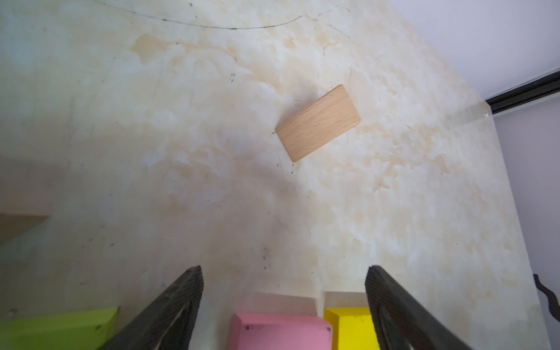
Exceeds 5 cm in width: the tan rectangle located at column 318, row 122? no
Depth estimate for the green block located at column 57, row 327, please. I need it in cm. It's roughly 7.0 cm from the lens.
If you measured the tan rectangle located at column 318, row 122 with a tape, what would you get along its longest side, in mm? Maybe 57 mm.
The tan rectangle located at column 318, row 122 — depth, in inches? 5.6 in or so.
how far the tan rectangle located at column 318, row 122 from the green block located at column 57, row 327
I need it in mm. Best guess: 154 mm.
